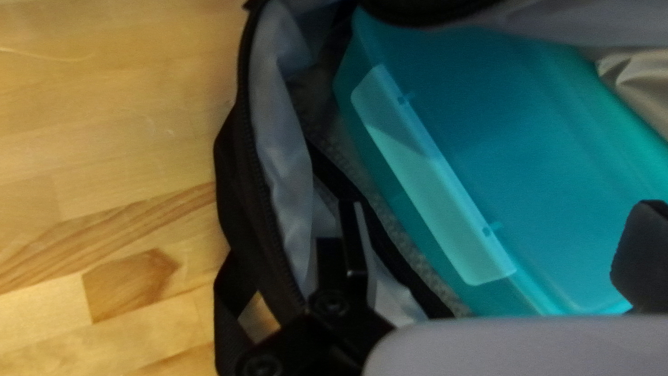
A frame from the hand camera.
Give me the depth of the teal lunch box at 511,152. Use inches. The camera is 8.2 in from the teal lunch box at 511,152.
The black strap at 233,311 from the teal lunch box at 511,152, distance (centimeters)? Roughly 15.4 cm.
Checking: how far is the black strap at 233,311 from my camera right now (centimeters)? 23.7 cm or so.
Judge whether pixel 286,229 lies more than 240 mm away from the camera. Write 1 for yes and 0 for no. 0
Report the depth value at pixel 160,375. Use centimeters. Pixel 160,375 sits about 22.6 cm away.
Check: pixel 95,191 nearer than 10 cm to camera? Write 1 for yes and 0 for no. 0
